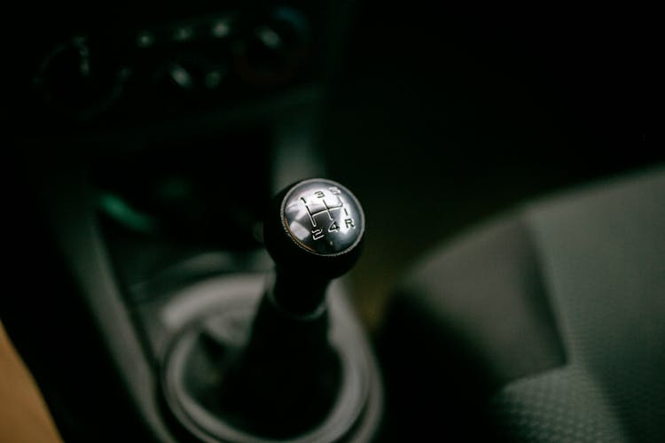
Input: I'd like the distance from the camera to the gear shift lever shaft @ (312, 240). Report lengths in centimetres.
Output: Close to 46.9 cm.
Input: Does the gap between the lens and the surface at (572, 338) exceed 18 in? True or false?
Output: true
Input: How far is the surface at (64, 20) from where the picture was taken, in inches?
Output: It's roughly 22.6 in from the lens.
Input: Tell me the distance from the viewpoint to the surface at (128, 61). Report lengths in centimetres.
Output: 62.0 cm, roughly.
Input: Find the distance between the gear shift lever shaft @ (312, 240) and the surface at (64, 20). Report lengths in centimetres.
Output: Looks like 22.5 cm.
